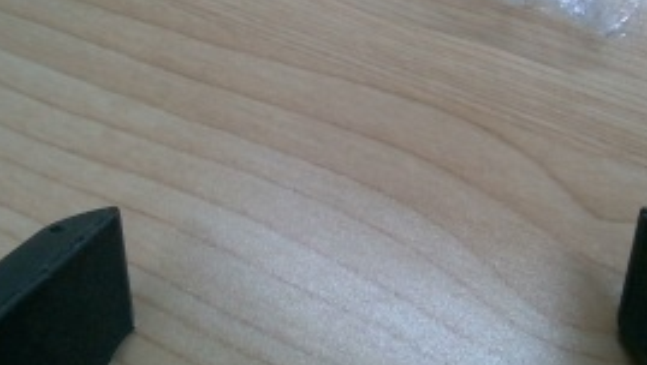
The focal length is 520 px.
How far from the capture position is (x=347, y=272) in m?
0.10

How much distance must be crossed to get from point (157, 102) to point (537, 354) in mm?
97

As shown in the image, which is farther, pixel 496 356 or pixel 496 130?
pixel 496 130

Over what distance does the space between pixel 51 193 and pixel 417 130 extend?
0.08 meters

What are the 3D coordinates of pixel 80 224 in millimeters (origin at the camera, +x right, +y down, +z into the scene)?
(-36, 6, 77)

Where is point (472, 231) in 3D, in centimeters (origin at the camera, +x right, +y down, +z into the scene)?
(3.0, 1.0, 10.6)

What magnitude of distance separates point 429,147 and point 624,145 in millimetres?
43

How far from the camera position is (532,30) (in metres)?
0.13

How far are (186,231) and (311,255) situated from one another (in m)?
0.03

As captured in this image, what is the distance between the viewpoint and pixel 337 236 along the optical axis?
10.6 cm

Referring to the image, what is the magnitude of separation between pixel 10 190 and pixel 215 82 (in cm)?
5.0

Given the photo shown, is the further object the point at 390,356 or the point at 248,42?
the point at 248,42

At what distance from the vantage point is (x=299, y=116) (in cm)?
12.0

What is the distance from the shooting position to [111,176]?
0.11m

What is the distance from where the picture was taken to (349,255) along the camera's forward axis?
10.4 centimetres

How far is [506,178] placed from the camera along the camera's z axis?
0.365 ft

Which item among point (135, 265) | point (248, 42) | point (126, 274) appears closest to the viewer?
point (126, 274)

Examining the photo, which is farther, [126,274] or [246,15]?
[246,15]

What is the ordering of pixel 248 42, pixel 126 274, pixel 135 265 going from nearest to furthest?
pixel 126 274
pixel 135 265
pixel 248 42

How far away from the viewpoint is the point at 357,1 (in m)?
0.14

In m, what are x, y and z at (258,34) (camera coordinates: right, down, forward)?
(-0.016, -0.037, 0.131)

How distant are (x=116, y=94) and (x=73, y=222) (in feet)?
0.17

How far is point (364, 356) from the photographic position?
95 mm
